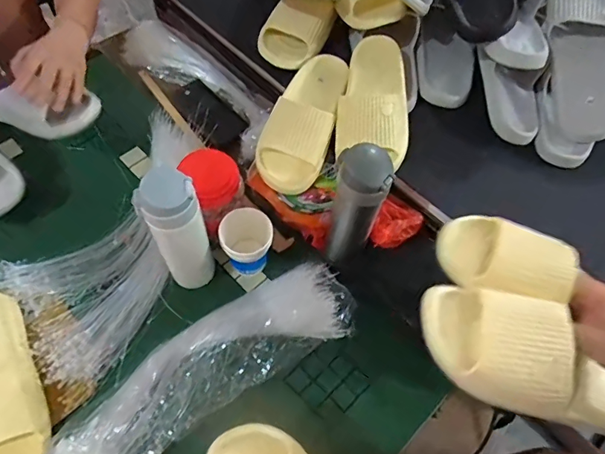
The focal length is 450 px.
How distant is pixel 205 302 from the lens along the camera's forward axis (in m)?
0.672

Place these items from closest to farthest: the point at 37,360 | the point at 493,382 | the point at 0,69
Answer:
the point at 493,382 → the point at 37,360 → the point at 0,69

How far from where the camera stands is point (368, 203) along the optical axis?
0.548 m

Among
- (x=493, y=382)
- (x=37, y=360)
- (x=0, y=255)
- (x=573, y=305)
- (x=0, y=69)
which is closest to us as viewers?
(x=493, y=382)

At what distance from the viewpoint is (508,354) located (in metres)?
0.411

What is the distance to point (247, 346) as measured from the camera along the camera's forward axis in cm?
62.7

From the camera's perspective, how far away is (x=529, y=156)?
0.707m

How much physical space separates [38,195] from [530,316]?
27.50 inches

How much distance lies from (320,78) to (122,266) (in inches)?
16.81

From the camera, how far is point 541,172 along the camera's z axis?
2.312ft

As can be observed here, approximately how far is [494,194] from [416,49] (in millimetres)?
273

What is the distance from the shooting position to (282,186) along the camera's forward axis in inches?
25.95

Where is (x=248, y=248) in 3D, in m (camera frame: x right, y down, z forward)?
(-0.083, 0.033, 0.685)

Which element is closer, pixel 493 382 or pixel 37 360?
pixel 493 382

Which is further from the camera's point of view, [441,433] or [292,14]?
[292,14]

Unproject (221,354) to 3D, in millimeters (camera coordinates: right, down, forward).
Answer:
(-110, 175, 615)

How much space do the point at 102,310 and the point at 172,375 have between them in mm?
139

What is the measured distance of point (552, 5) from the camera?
0.693 m

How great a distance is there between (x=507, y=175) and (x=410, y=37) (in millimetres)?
276

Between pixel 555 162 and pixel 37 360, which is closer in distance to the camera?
pixel 37 360

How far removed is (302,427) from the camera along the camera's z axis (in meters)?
0.626

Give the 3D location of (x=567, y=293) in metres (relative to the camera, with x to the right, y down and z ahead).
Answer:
(0.270, 0.067, 0.458)

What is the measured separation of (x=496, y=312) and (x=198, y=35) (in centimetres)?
71.1
